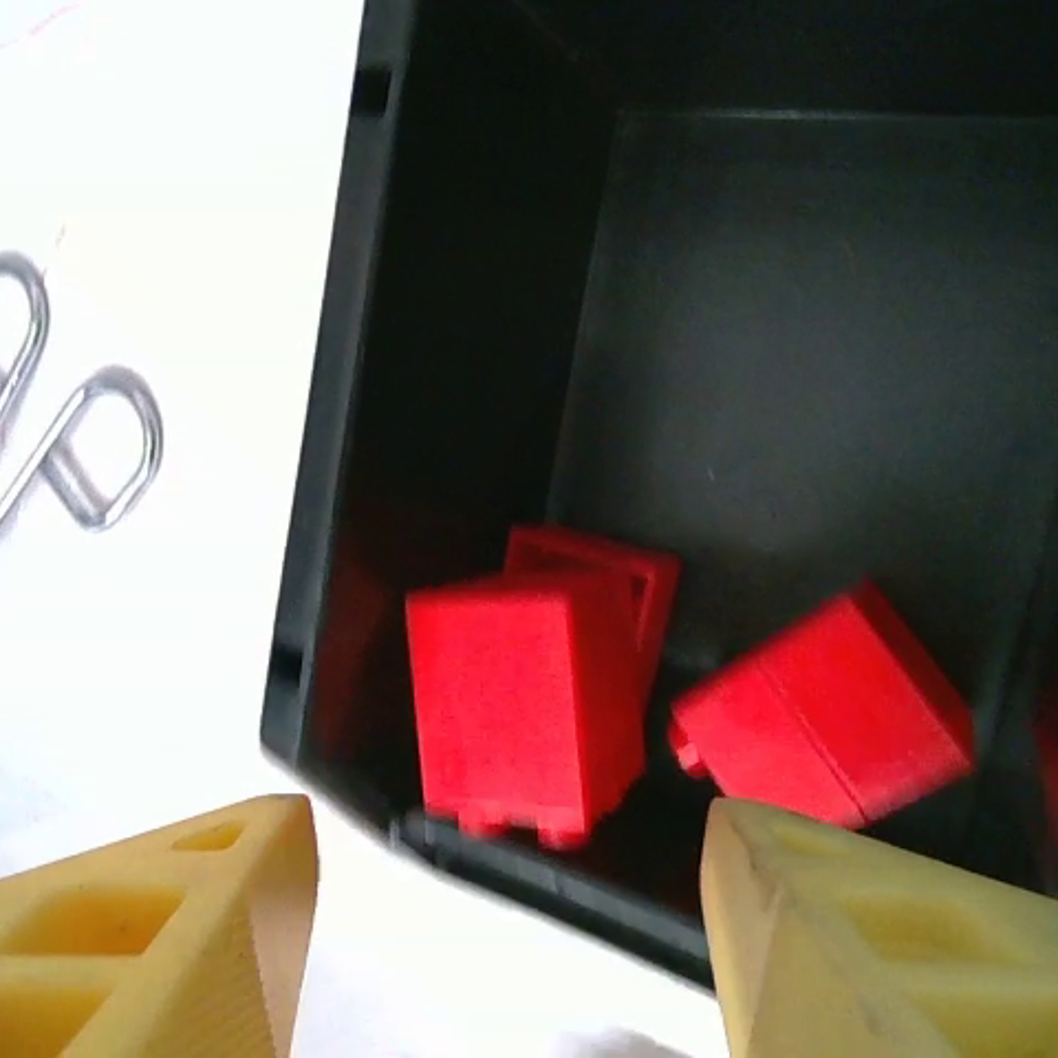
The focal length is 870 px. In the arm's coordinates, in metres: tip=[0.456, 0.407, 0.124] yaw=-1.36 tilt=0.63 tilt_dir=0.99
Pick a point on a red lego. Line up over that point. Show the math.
Red lego: at (519, 655)
Where the gripper would land: (686, 705)
Gap right in the image ≈ -0.022 m
Gap up in the image ≈ 0.011 m
Image right, in the arm's axes = (cos(yaw), sin(yaw)) = (cos(-1.36), sin(-1.36)) = (0.209, -0.978)
Image up, in the arm's axes = (-sin(yaw), cos(yaw)) = (0.978, 0.209)
Move = gap right × image right + gap up × image up = -0.022 × (0.209, -0.978) + 0.011 × (0.978, 0.209) = (0.006, 0.024) m
New position = tip + move = (0.456, 0.407) + (0.006, 0.024) = (0.462, 0.431) m
Distance to move = √(0.006² + 0.024²) = 0.025 m
Lined up before moving (within 0.02 m)? 0.025 ≥ 0.02, so no
